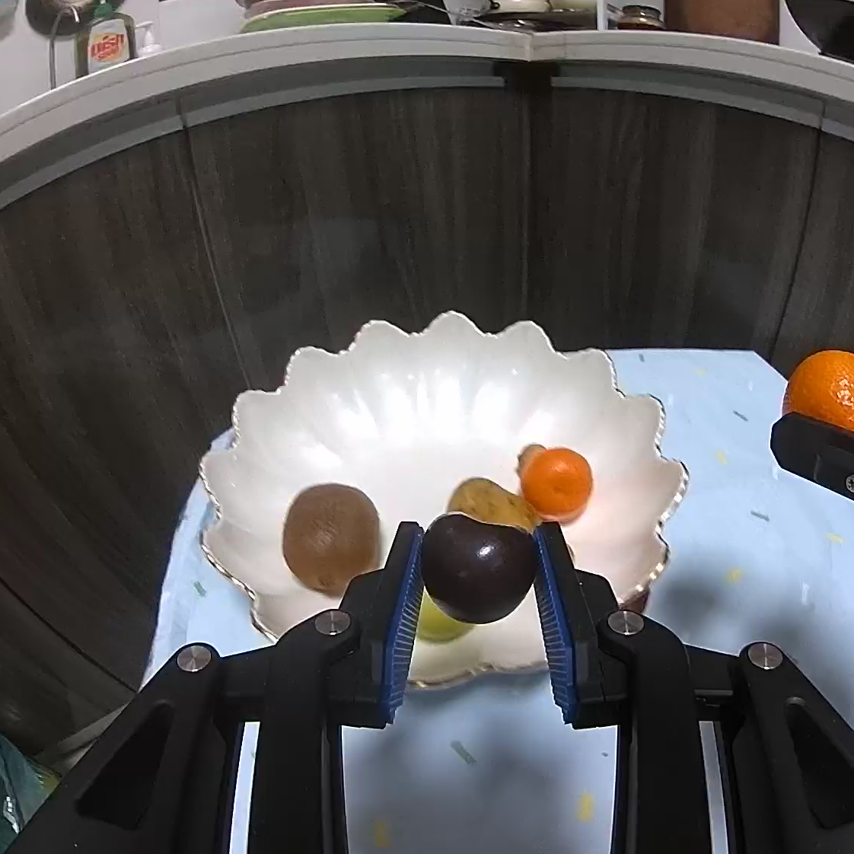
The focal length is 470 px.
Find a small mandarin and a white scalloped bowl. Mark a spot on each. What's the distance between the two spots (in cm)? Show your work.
Small mandarin: at (556, 482), depth: about 27.0 cm
White scalloped bowl: at (452, 393), depth: about 36.9 cm
Gap across the image: about 8.7 cm
Depth gap = 36.9 - 27.0 = 9.9 cm
Distance = sqrt(gap across the image^2 + depth gap^2) = sqrt(8.7^2 + 9.9^2) = 13.2 cm
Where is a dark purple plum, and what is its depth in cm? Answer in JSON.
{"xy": [479, 567], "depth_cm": 10.5}
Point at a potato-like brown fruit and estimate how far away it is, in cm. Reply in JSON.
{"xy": [487, 499], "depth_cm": 25.3}
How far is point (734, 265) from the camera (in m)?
0.45
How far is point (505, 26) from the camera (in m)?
0.81
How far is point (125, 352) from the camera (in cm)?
34.0
